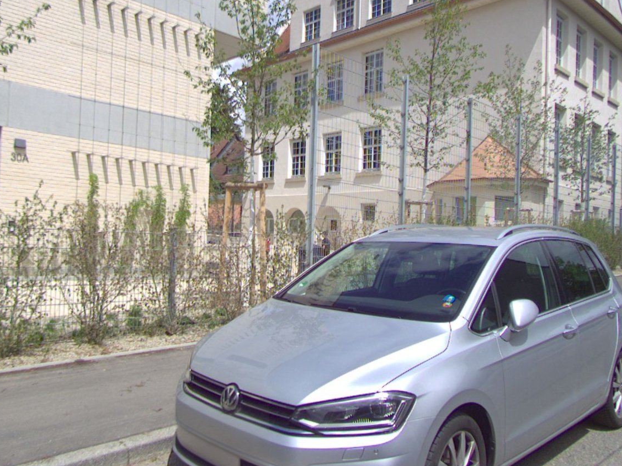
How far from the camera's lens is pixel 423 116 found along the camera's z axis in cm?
2787

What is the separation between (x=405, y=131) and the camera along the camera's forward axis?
2931cm

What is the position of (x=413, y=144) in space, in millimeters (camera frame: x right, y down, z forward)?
(5621, -4349, 28971)

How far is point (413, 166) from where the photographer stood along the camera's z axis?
1142 inches

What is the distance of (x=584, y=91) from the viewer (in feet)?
89.8

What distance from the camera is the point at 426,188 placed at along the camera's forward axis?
1087 inches

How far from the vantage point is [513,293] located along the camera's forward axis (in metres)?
4.36

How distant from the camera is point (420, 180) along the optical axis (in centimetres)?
2855

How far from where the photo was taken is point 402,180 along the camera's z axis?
29.4 metres

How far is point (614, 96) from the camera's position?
99.4 ft
